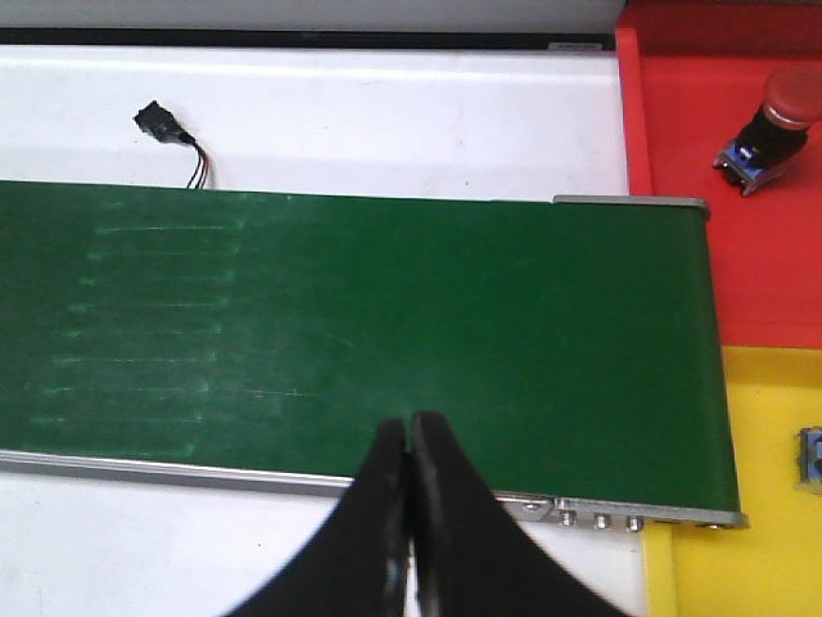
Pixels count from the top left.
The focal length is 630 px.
[INFO] claw tip to the green belt at (360,333) distance: 193 mm
[INFO] lateral correction for the yellow tray at (764,559): 172 mm right
[INFO] fingertip centering move for the red button at (771,122): 200 mm right, then 37 mm up
[INFO] the red tray at (681,188) offset left or right of the fingertips: 174 mm right
[INFO] forward gap from fingertips along the tool axis to the yellow tray at (764,559): 144 mm
[INFO] the red button at (771,122) forward separation from the jaw tips along the tool axis: 261 mm
